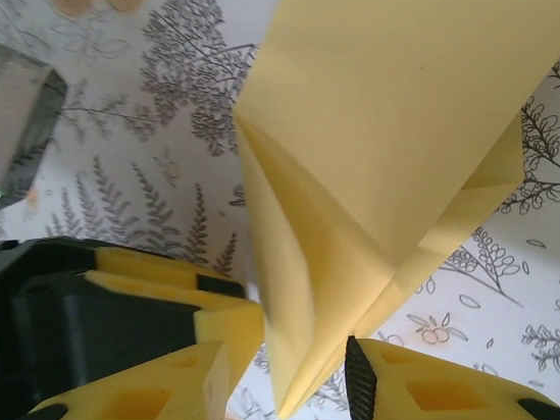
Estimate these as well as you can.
Seen from the camera, the surface at <341, 416> lies at a depth of 16.0 centimeters.
The surface at <418, 272> lies at a distance from the surface at <106, 119> of about 16.7 centimeters.
From the lens, the surface at <305, 130> is about 14.4 centimeters away.
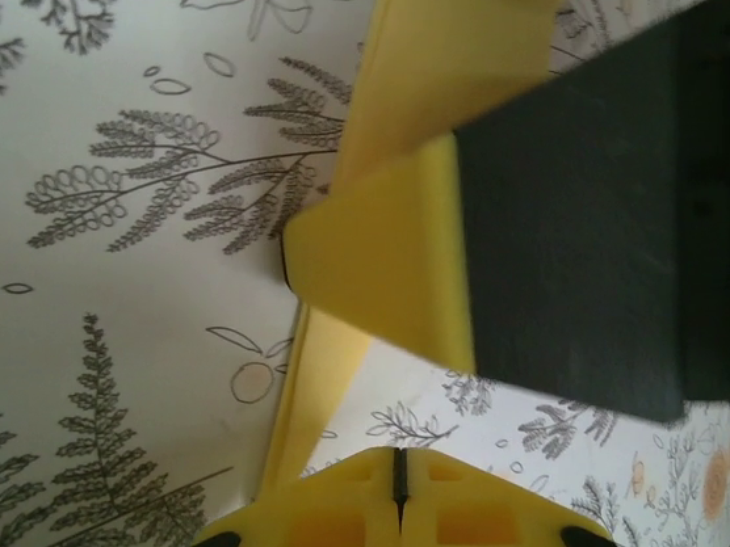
Seen from the camera, the surface at <415, 164> lies at a depth of 7.2 centimeters.
The surface at <406, 412> lies at a distance from the surface at <92, 206> of about 8.0 centimeters.
From the lens, the surface at <92, 206> is about 8.1 centimeters away.
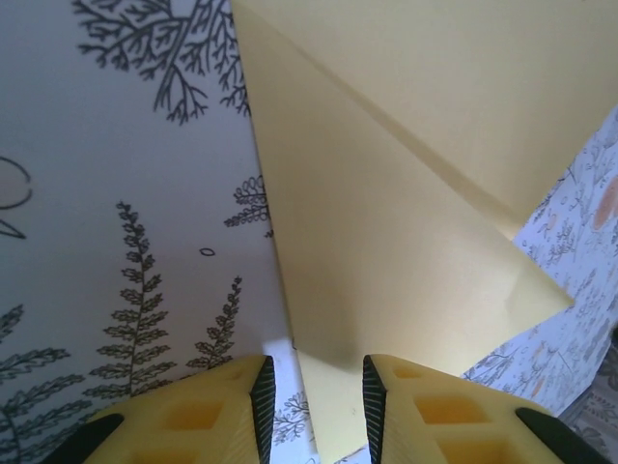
Seen from the camera, the surface at <58, 325> lies at a depth of 6.1 centimeters.
The surface at <392, 42> lies at a distance from the surface at <351, 305> of about 6.6 centimeters.
From the lens, the surface at <305, 102> is about 7.4 centimeters away.
